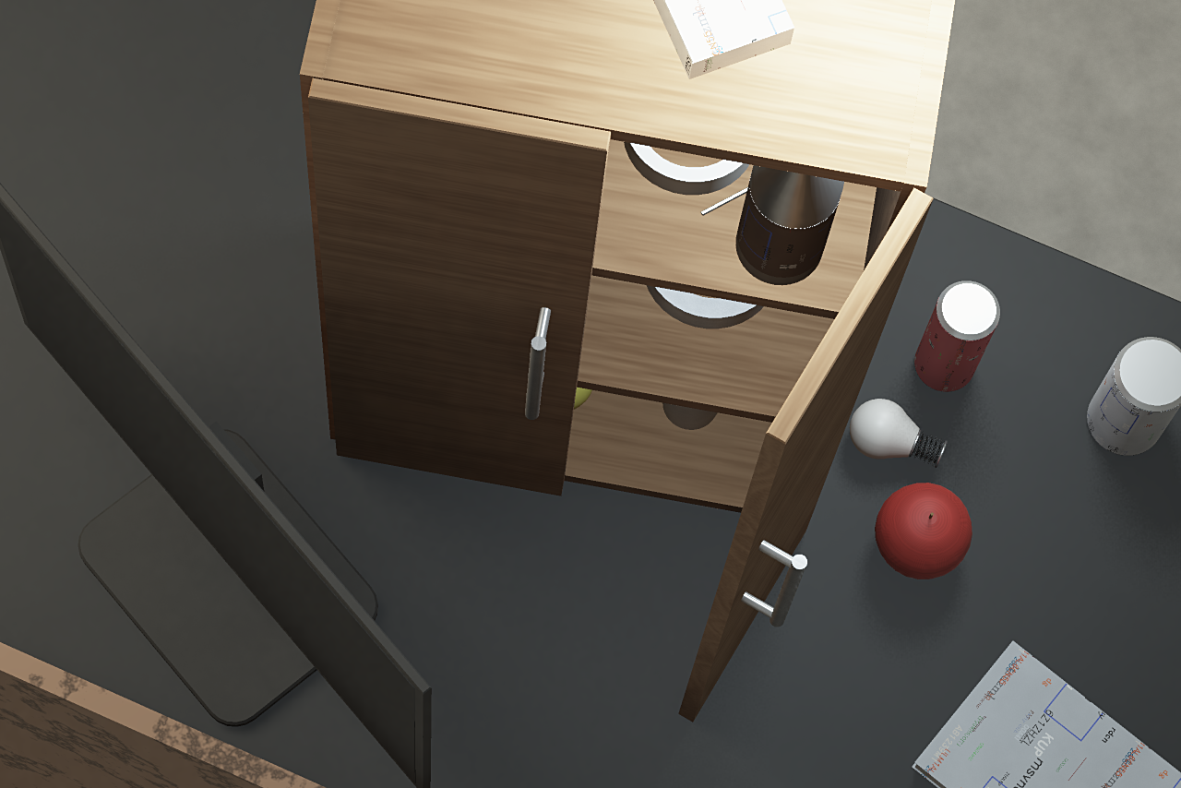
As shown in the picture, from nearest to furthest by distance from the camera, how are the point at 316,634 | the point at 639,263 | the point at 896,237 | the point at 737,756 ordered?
the point at 896,237
the point at 639,263
the point at 316,634
the point at 737,756

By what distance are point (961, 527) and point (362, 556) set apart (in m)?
0.50

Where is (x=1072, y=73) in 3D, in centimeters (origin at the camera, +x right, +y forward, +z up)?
(56.1, 369.3, 37.3)

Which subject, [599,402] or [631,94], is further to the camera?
[599,402]

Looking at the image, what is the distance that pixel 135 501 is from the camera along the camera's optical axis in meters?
2.66

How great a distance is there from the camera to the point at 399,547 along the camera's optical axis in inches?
105.00

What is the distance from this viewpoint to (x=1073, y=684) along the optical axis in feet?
8.71

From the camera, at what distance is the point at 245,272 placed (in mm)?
2744

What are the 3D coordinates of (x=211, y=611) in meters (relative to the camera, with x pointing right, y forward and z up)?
(-0.314, 2.630, -0.180)

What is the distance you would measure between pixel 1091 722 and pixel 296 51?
0.91 meters

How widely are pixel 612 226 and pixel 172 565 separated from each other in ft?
1.95

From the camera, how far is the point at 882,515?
264.2 cm

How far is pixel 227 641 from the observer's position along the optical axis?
103.22 inches

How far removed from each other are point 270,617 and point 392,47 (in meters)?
0.74

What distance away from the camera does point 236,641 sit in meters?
2.62

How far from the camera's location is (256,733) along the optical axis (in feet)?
8.55

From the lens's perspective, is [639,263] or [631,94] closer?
[631,94]
